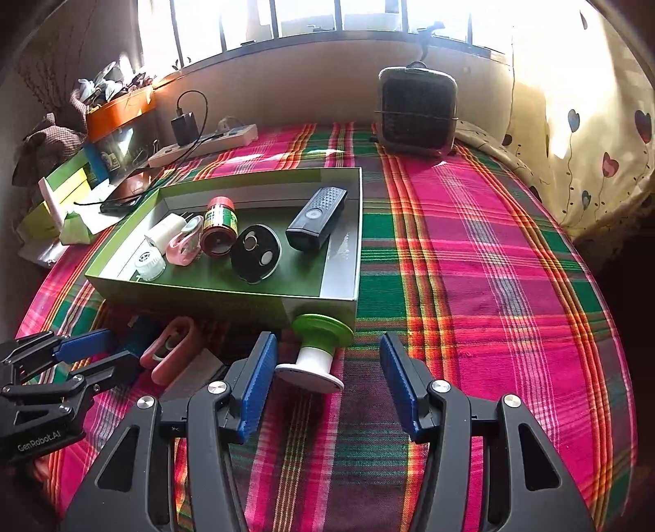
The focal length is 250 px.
Let me know the depth of the spot at pixel (x=520, y=281). Report lengths in cm. A rough figure will do. Answer: About 16 cm.
Along the viewing direction, how far away is the spot at pixel (x=284, y=367)? Report lengths in cm. A rough figure will do. Answer: About 10 cm.
Check the photo: how much farther is the spot at pixel (x=269, y=178) than the spot at pixel (x=132, y=376)? Report lengths in cm. A rough figure will do. Answer: About 12 cm.
Pick the farther one: the spot at pixel (x=518, y=390) or the spot at pixel (x=418, y=253). Answer: The spot at pixel (x=418, y=253).
depth of the spot at pixel (x=303, y=433)
Report lengths in cm. A rough figure will do. Answer: About 11 cm.
Straight-line distance, the spot at pixel (x=284, y=367) to the spot at pixel (x=303, y=433)? Report lengths in cm. A rough figure will do. Answer: About 4 cm.
distance from the spot at pixel (x=132, y=376) to the spot at pixel (x=418, y=253)? Report lengths in cm. A rough figure will do. Answer: About 23 cm.
Please give distance of the spot at pixel (x=518, y=390) from the spot at pixel (x=269, y=178). Report lengths in cm. A rough figure will do. Answer: About 27 cm.
